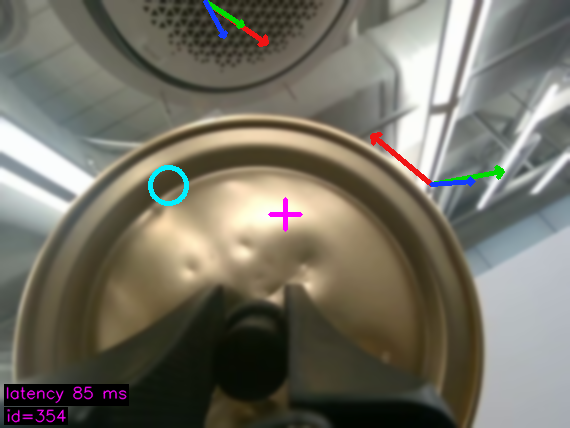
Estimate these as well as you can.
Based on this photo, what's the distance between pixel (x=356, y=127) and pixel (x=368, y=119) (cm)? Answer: It comes to 8 cm.
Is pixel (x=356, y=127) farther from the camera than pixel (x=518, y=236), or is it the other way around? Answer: Pixel (x=518, y=236) is the more distant one.
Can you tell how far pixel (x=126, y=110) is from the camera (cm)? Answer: About 191 cm.
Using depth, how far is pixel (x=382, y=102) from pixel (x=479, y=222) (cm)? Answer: 355 cm or so.
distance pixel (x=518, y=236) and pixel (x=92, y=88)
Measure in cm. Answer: 492 cm or so.
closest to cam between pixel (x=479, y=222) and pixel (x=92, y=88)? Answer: It looks like pixel (x=92, y=88) is nearer.
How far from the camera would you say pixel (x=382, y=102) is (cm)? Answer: Somewhere near 185 cm.
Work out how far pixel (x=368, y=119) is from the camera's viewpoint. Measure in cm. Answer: 191 cm, roughly.
